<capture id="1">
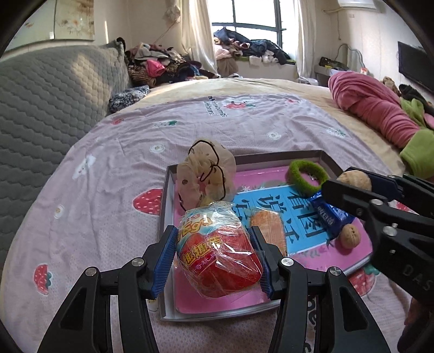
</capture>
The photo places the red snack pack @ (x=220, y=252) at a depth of 8.6 centimetres.
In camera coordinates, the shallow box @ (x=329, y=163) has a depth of 26.8 centimetres.
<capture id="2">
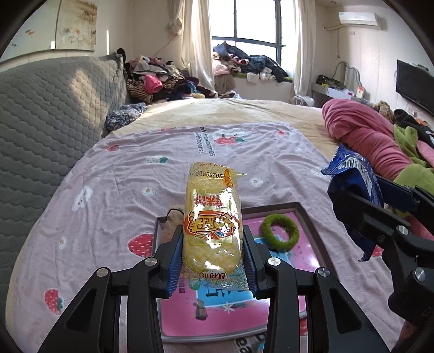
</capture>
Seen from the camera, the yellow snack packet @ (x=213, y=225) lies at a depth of 10.5 centimetres.
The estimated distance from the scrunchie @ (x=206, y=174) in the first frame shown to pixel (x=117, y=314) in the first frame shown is 22.1 centimetres.
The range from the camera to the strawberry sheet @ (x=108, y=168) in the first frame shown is 32.4 centimetres.
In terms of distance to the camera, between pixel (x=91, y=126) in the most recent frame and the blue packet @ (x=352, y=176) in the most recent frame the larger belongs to pixel (x=91, y=126) in the most recent frame.
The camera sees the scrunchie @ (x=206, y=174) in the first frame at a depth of 23.3 centimetres.
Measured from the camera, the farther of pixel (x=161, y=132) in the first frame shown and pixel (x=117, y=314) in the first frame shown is pixel (x=161, y=132) in the first frame shown.
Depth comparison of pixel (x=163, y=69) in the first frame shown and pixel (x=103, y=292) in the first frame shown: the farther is pixel (x=163, y=69) in the first frame shown.
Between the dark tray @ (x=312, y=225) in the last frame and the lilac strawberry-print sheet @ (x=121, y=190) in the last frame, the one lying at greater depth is the lilac strawberry-print sheet.
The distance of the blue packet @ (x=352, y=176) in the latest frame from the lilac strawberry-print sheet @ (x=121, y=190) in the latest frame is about 46.4 centimetres.
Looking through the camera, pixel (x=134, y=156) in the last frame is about 52.4 centimetres away.
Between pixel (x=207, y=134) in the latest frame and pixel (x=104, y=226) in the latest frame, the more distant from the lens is pixel (x=207, y=134) in the latest frame.
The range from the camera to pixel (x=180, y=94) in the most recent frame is 147.3 centimetres.
